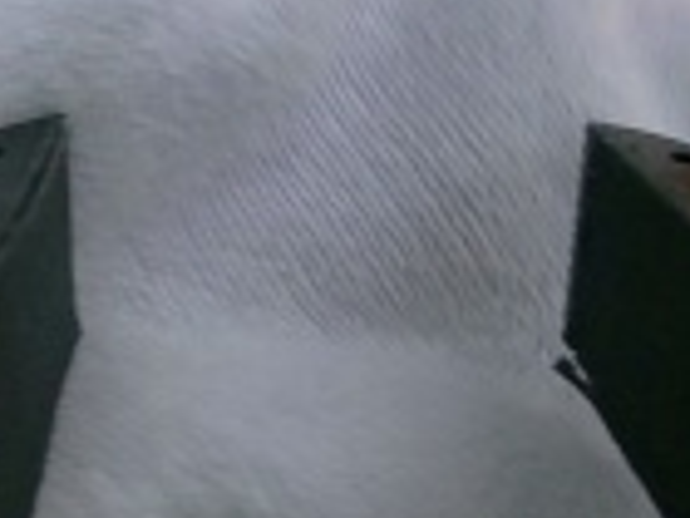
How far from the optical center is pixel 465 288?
0.129 metres

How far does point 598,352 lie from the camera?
0.102 metres

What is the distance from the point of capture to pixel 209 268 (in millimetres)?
125

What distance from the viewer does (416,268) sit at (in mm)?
128
